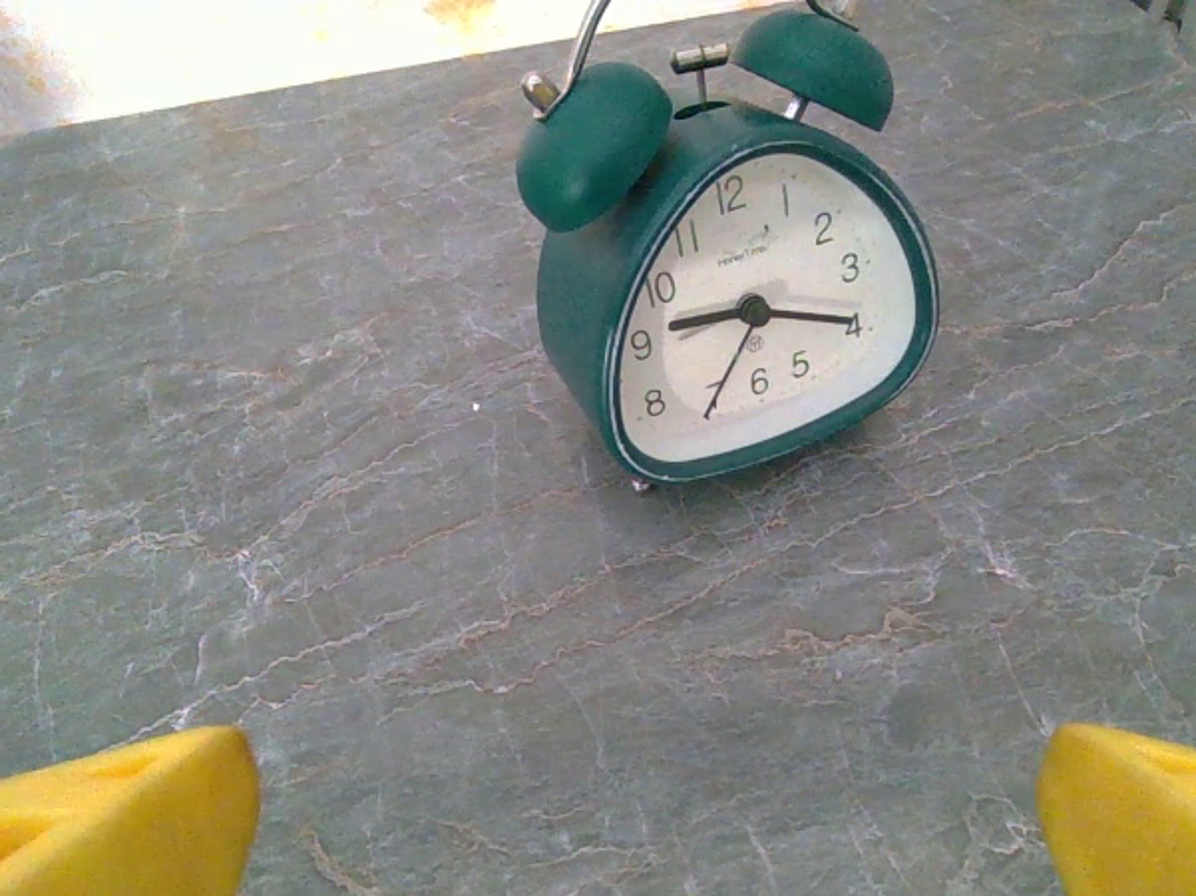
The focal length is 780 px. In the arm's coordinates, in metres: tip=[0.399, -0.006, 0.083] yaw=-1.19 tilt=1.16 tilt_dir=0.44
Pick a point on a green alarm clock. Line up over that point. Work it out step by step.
Green alarm clock: pixel (737, 297)
Spot straight below the gripper: (695, 893)
Offset right in the image ≈ 0.018 m
Offset up in the image ≈ 0.102 m
Image right, in the arm's axes = (cos(yaw), sin(yaw)) = (cos(-1.19), sin(-1.19)) = (0.372, -0.928)
Image up, in the arm's axes = (-sin(yaw), cos(yaw)) = (0.928, 0.372)
Move = offset right · image right + offset up · image up = 0.018 · (0.372, -0.928) + 0.102 · (0.928, 0.372) = (0.101, 0.021) m
Goal = tip + move = (0.399, -0.006) + (0.101, 0.021) = (0.500, 0.015) m
Length of the move = √(0.101² + 0.021²) = 0.103 m
Lined up to begin with (within 0.02 m)? 0.103 ≥ 0.02, so no
